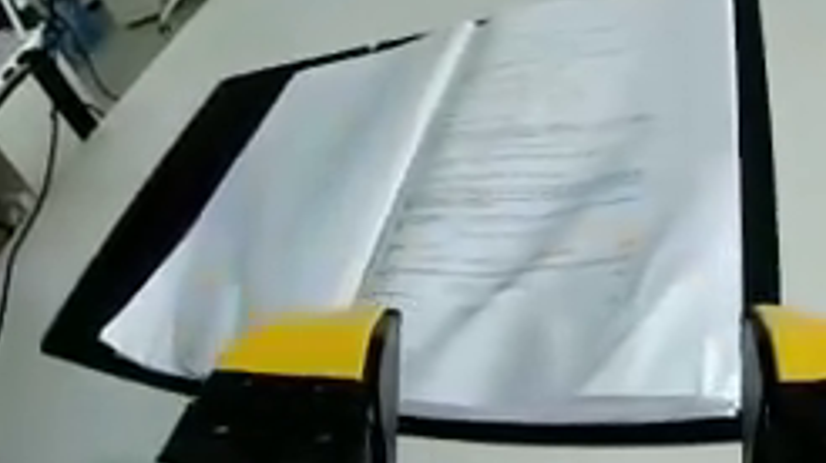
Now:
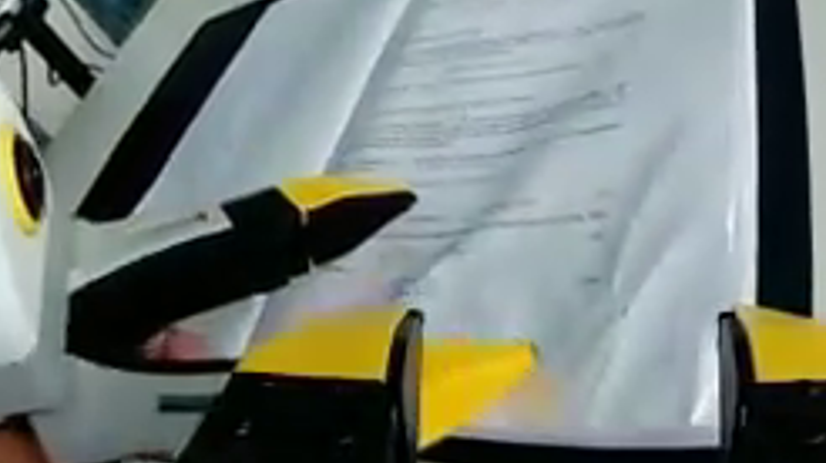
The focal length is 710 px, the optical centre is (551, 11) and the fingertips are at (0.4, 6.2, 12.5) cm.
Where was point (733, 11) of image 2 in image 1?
[724, 113]
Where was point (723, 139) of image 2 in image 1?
[716, 207]
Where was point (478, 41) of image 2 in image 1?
[512, 127]
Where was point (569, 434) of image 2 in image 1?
[600, 410]
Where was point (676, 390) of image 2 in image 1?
[691, 371]
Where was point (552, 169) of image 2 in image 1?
[584, 228]
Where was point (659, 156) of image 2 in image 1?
[670, 218]
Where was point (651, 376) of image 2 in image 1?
[669, 363]
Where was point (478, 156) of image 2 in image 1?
[521, 216]
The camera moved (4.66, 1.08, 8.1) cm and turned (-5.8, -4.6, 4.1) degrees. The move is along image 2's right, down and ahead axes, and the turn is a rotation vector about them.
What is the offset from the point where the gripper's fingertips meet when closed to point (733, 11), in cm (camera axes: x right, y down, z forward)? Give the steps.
Same point in image 1: (724, 113)
Lens distortion: small
Without the rotation = (724, 113) rotated by (5.8, 4.6, -4.1) degrees = (788, 27)
Disparity in x = 788 - 733 = 55 px
Pixels from centre = 788 - 551 = 237 px
Depth = (focal length * move right - pixels from centre * move ahead) / disparity = (710 * 4.66 - 237 * 8.1) / 55 = (3308.6 - 1919.7) / 55 = 1388.9 / 55 = 25.3 cm
Right of the camera = (x - centre x) * depth / focal length = (733 - 551) * 25.3 / 710 = 6.5 cm
Down from the camera = (y - centre y) * depth / focal length = (11 - 11) * 25.3 / 710 = 0.0 cm
From the fingertips = (right, down, depth) - fingertips = (6.5, 0.0, 25.3) - (0.4, 6.2, 12.5) = (6.1, -6.2, 12.8) cm
If I closed now, would that point be between the fingertips? no
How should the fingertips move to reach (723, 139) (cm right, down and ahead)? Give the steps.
Same point in image 1: (716, 207)
Lens distortion: too large to triangulate
Depth ~ 21.1 cm
Right of the camera ~ 5.3 cm
Down from the camera ~ 3.9 cm
From the fingertips = (right, down, depth) - fingertips = (5.3, 3.9, 21.1) - (0.4, 6.2, 12.5) = (4.9, -2.3, 8.6) cm
If I closed now, would that point be between the fingertips? no
